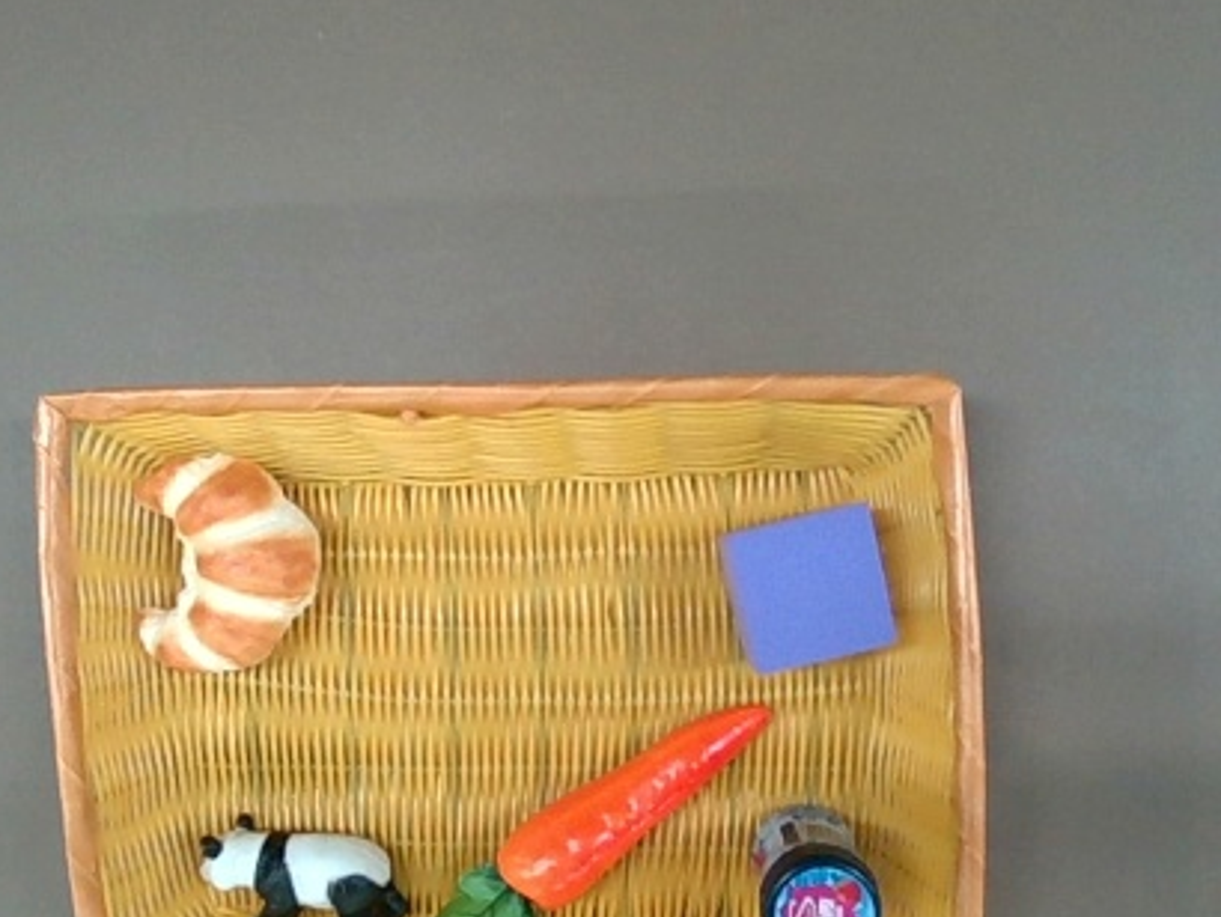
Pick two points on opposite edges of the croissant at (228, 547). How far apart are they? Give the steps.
Actual size ≈ 9.5 cm
Opposite edges: (226, 456), (231, 667)
Apparent size = √((231 − 226)² + (667 − 456)²) = 211 px
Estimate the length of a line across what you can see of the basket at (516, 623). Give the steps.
Actual size ≈ 39.6 cm
Opposite edges: (55, 725), (978, 704)
Apparent size = √((978 − 55)² + (725 − 704)²) = 923 px
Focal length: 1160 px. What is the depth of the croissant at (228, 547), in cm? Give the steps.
Distance from the camera = focal length × actual size ÷ apparent size = 1160 × 9.5 ÷ 211 = 52.2 cm
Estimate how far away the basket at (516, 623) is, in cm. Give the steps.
Distance from the camera = focal length × actual size ÷ apparent size = 1160 × 39.6 ÷ 923 = 49.8 cm
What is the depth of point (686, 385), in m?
0.480
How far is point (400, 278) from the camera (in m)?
0.545
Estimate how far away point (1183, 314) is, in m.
0.530
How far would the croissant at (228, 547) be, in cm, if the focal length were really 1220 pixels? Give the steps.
Distance from the camera = focal length × actual size ÷ apparent size = 1220 × 9.5 ÷ 211 = 54.9 cm
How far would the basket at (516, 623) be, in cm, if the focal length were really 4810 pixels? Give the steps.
Distance from the camera = focal length × actual size ÷ apparent size = 4810 × 39.6 ÷ 923 = 206.4 cm
